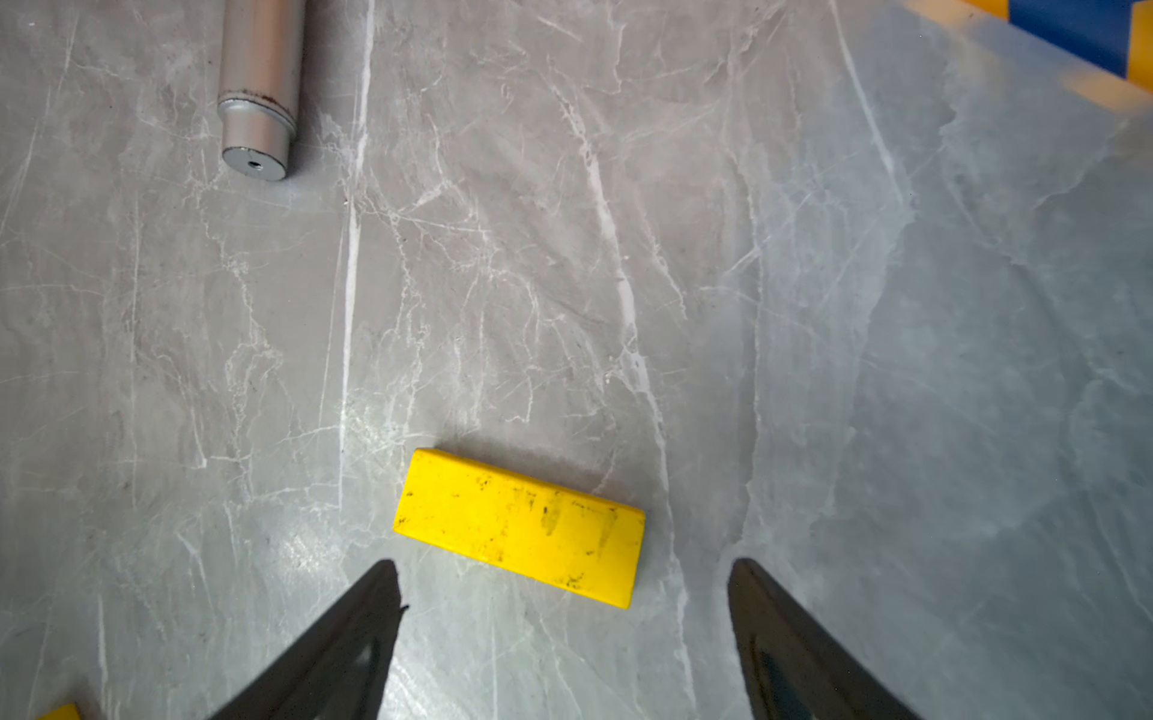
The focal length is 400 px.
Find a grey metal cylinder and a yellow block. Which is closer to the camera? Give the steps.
Grey metal cylinder: pixel (258, 96), depth ≈ 18.5 cm
Yellow block: pixel (518, 523), depth ≈ 14.6 cm
Comparison: 14.6 < 18.5
Closer: yellow block
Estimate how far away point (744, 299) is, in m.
0.167
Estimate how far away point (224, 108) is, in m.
0.186
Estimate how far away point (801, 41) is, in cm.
18.7
